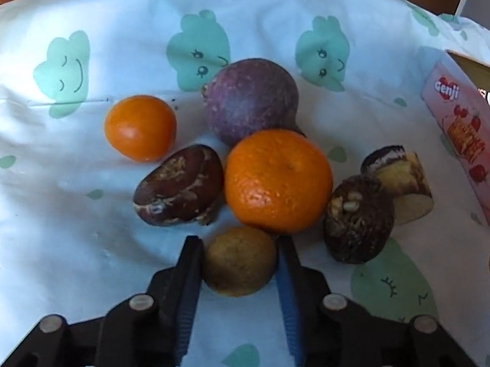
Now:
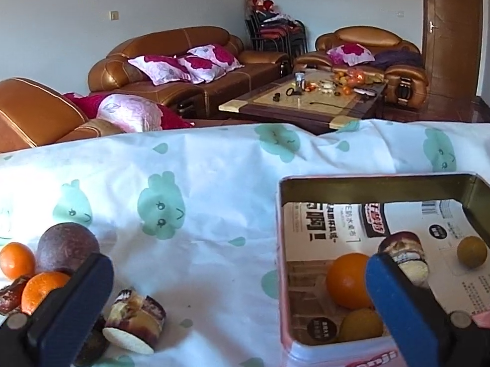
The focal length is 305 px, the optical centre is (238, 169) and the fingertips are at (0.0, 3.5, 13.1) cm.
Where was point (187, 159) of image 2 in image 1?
[348, 8]
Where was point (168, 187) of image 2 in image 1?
[335, 34]
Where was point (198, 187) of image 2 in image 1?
[363, 40]
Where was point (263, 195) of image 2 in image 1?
[413, 62]
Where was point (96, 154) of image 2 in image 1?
out of view
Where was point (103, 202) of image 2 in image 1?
[249, 41]
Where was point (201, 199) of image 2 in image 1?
[367, 53]
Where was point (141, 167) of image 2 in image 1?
[303, 5]
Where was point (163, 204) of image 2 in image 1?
[325, 52]
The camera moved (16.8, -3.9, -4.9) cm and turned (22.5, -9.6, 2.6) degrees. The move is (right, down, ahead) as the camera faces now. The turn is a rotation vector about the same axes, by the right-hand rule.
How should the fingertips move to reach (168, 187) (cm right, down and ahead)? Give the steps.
Match in image 1: (335, 34)
Lens distortion: large, but it has little effect on this depth
With the camera's turn undone = (335, 34) rotated by (-22.5, 9.6, -2.6) degrees = (380, 152)
Parallax in x = 380 - 168 = 212 px
Pixels from centre = 380 - 238 = 142 px
Depth = (focal length * move right - pixels from centre * move ahead) / parallax = (305 * 16.8 - 142 * (-4.9)) / 212 = (5124 - (-695.8)) / 212 = 5819.8 / 212 = 27.5 cm
Right of the camera = (x - centre x) * depth / focal length = (168 - 238) * 27.5 / 305 = -6.3 cm
Down from the camera = (y - centre y) * depth / focal length = (187 - 169) * 27.5 / 305 = 1.6 cm
Offset = (right, down, depth) - fingertips = (-6.3, 1.6, 27.5) - (0.0, 3.5, 13.1) = (-6.3, -1.9, 14.4) cm
Is that point where the fingertips would close? no
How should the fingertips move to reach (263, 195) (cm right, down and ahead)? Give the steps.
Match in image 1: (413, 62)
Lens distortion: too large to triangulate
Estimated depth: about 26.5 cm
Right of the camera = (x - centre x) * depth / focal length = (263 - 238) * 26.5 / 305 = 2.2 cm
Down from the camera = (y - centre y) * depth / focal length = (195 - 169) * 26.5 / 305 = 2.3 cm
Offset = (right, down, depth) - fingertips = (2.2, 2.3, 26.5) - (0.0, 3.5, 13.1) = (2.2, -1.2, 13.4) cm
Is that point where the fingertips would close? no
